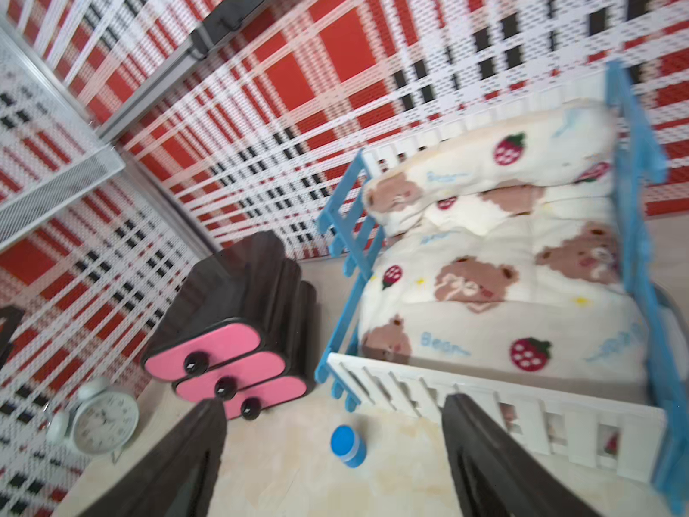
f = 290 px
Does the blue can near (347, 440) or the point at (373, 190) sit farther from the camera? My answer is the point at (373, 190).
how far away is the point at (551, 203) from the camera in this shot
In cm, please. About 34.9 cm.
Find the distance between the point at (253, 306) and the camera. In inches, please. Around 14.0 in.
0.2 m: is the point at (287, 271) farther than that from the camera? Yes
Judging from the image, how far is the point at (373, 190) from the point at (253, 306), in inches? That's roughly 8.7 in.
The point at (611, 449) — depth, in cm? Looks like 23.7 cm.
